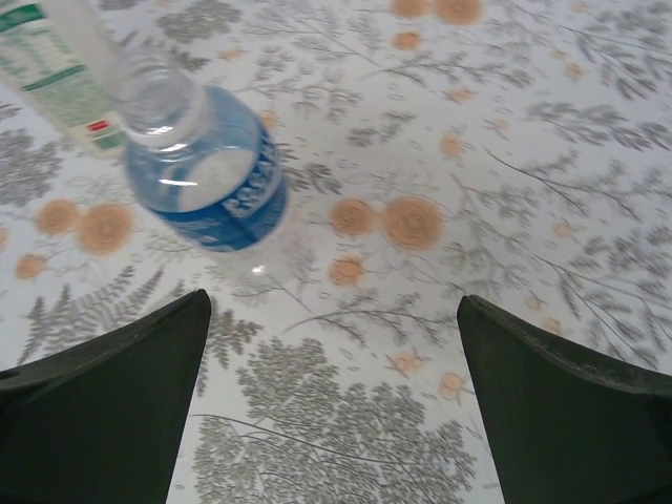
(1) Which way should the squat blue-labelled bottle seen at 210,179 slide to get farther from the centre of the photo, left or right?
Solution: left
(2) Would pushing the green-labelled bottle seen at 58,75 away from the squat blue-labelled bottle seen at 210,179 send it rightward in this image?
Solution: no
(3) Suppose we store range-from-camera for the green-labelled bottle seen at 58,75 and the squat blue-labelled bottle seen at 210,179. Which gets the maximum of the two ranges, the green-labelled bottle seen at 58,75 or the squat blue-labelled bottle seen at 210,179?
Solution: the green-labelled bottle
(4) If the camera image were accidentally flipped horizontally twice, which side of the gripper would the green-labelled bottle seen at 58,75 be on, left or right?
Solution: left
